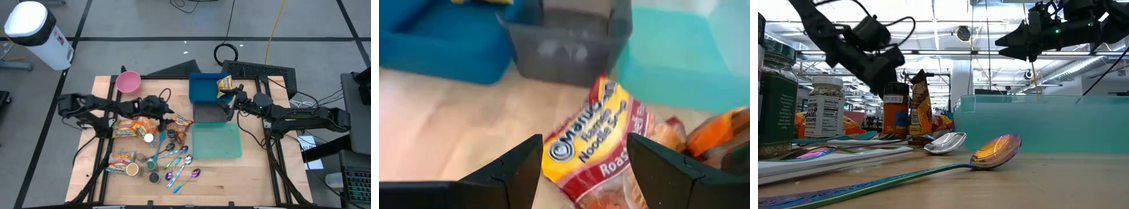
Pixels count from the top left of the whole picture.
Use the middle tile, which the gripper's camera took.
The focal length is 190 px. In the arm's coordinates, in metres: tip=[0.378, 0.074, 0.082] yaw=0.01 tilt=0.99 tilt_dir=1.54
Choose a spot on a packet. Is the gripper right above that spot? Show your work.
Packet: pixel (595, 141)
Going straight down, the gripper lands at: (574, 169)
Error right in the picture ≈ 0.016 m
Error up in the picture ≈ 0.021 m
Picture right, in the arm's axes = (cos(yaw), sin(yaw)) = (cos(0.01), sin(0.01)) = (1.000, 0.010)
Picture up, in the arm's axes = (-sin(yaw), cos(yaw)) = (-0.010, 1.000)
Move = error right × picture right + error up × picture up = 0.016 × (1.000, 0.010) + 0.021 × (-0.010, 1.000) = (0.016, 0.021) m
Goal = tip + move = (0.378, 0.074) + (0.016, 0.021) = (0.394, 0.095) m
Length of the move = √(0.016² + 0.021²) = 0.026 m
Lined up (within 0.02 m)? 0.026 ≥ 0.02, so no
